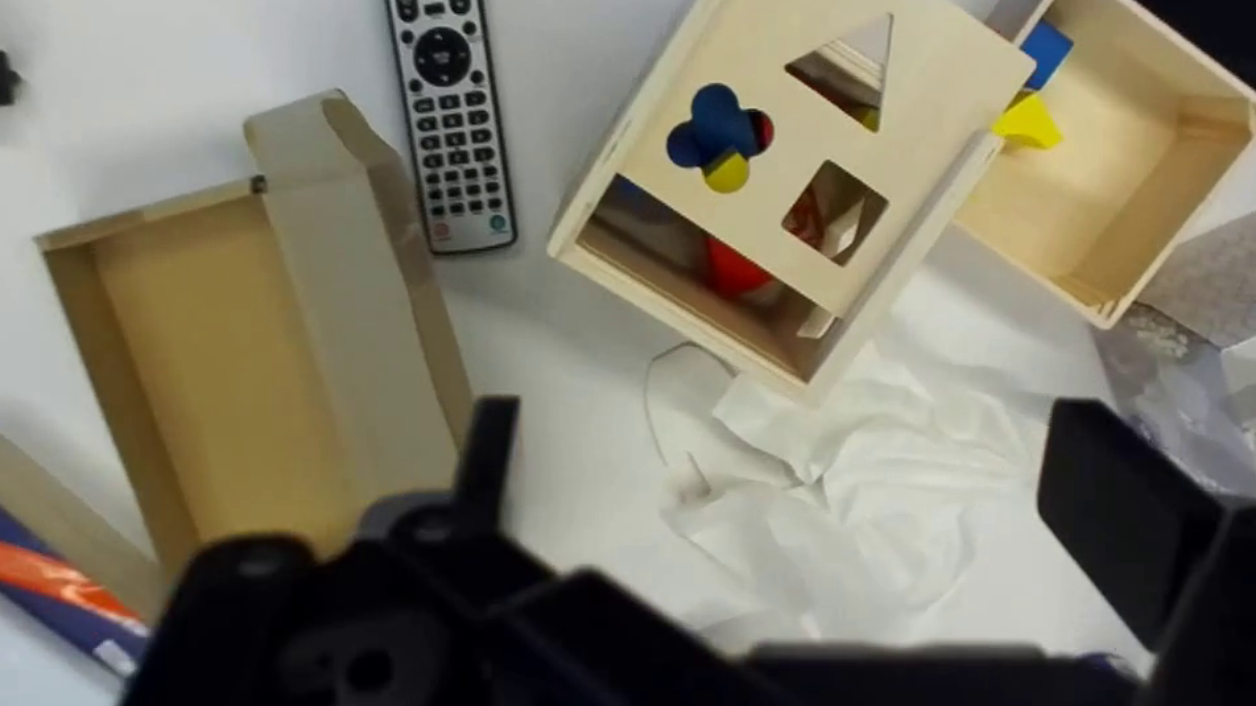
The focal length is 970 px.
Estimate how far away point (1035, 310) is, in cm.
56.2
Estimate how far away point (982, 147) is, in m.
0.404
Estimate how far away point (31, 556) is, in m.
0.520
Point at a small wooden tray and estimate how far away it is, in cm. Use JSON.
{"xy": [1116, 136], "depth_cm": 53.7}
